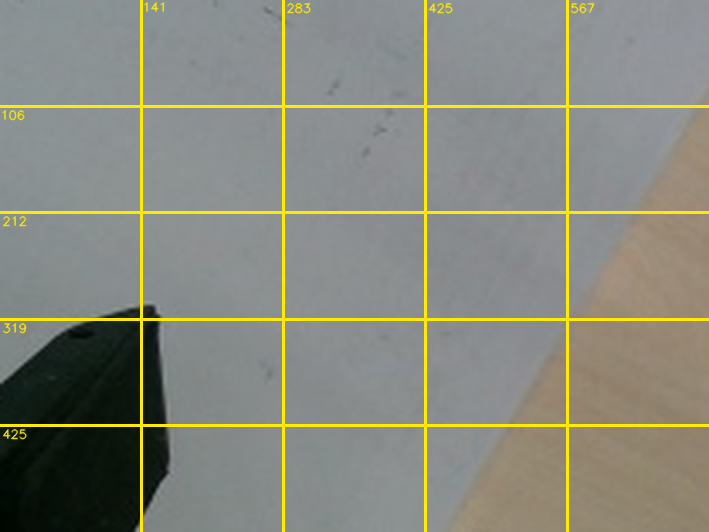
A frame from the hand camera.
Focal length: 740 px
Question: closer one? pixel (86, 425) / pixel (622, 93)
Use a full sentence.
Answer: Comparing pixel (86, 425) and pixel (622, 93), the smaller distance from the camera belongs to pixel (86, 425).

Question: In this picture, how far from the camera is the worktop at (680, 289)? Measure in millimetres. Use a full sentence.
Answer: Measured from the camera, the worktop at (680, 289) is 344 millimeters away.

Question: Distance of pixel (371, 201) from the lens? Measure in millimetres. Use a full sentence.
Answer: From the lens, pixel (371, 201) is about 330 millimeters away.

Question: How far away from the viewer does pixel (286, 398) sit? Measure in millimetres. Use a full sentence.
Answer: Pixel (286, 398) has a depth from the camera of 328 millimeters.

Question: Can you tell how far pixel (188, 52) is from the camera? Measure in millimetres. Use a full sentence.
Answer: The camera's distance to pixel (188, 52) comes out to 335 millimeters.

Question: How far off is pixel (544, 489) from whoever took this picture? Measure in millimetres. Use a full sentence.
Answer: Relative to the camera, pixel (544, 489) sits at a depth of 341 millimeters.

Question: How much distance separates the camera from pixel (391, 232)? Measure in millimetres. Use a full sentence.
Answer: By my estimate, pixel (391, 232) is 330 millimeters from the camera.

